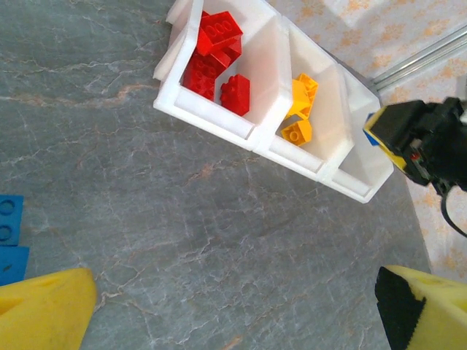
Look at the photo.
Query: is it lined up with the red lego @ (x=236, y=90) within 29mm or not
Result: yes
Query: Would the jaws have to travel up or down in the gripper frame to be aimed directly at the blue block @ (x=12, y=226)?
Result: The gripper should go down.
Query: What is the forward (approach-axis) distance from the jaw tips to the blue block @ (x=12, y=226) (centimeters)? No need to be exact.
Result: 7cm from the fingertips.
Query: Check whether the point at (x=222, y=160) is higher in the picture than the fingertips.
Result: Yes.
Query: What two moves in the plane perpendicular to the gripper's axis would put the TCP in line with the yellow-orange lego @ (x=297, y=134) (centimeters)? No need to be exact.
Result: It's 9cm right and 5cm down.
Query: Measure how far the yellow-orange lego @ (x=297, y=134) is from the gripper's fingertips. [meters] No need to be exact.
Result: It measures 0.33m.
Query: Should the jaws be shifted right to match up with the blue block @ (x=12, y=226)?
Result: no
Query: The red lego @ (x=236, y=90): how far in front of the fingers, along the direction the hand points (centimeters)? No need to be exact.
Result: The red lego @ (x=236, y=90) is 27cm ahead.
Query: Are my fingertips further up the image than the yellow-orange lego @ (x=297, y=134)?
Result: No.
